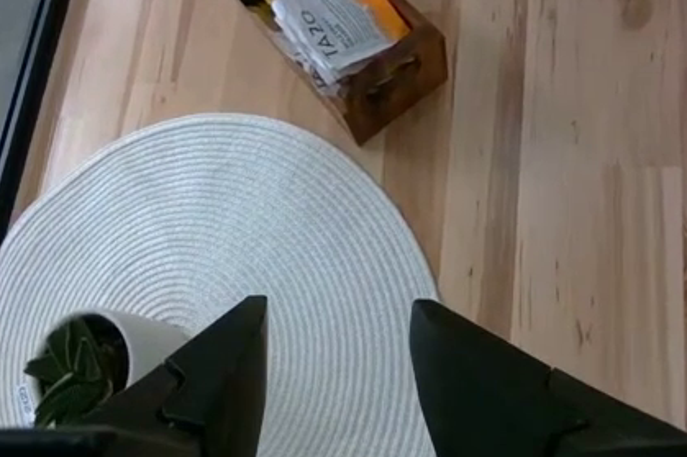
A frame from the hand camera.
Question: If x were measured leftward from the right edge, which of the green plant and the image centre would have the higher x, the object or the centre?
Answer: The object

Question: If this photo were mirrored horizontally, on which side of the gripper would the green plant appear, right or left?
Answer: Right

